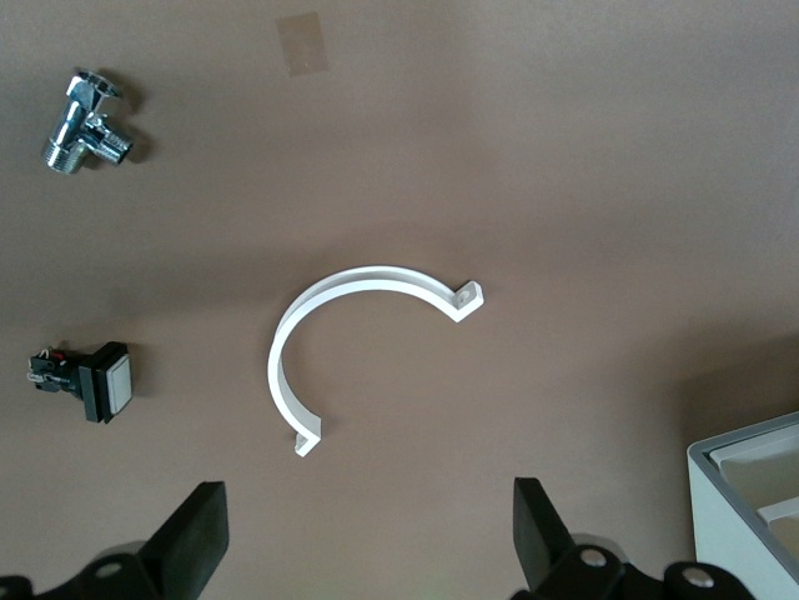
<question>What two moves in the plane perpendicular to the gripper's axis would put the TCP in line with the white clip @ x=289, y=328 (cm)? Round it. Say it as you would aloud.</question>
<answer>Seven centimetres to the left, three centimetres up.</answer>
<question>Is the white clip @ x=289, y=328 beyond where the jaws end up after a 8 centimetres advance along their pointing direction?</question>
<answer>Yep.</answer>
